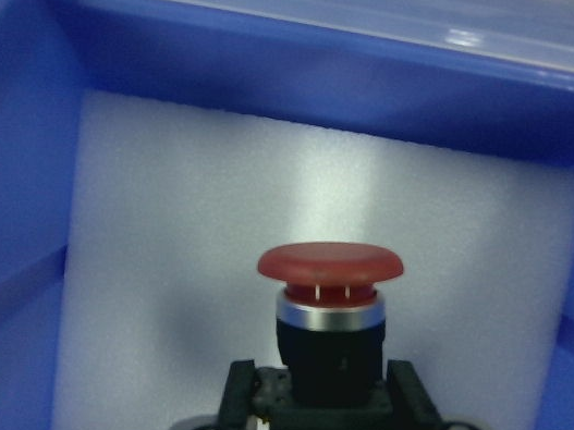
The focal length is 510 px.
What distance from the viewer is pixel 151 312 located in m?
0.176

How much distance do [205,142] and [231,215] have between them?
2.6 centimetres

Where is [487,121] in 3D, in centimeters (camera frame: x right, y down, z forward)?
(6.2, -2.9, 15.7)

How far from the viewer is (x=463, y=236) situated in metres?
0.178

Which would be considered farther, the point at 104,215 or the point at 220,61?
the point at 104,215

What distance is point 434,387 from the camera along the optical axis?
0.186 metres

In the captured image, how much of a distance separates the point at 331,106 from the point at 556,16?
69mm

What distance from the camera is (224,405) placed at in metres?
0.130

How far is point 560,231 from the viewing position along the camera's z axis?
0.179 meters

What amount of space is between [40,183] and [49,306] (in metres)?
0.044

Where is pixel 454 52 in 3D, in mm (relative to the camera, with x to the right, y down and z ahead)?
(44, -42, 132)

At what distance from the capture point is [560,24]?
0.471 feet

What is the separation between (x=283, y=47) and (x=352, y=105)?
3.3 cm

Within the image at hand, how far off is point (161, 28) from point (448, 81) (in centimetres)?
7.9

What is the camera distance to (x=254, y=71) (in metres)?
0.146

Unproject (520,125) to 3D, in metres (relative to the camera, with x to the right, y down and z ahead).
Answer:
(0.072, -0.028, 0.158)

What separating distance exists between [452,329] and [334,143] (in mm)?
79

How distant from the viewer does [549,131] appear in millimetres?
159

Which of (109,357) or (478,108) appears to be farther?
(109,357)

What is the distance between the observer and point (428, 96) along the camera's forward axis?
148 millimetres

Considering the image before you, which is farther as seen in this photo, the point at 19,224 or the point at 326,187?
the point at 326,187
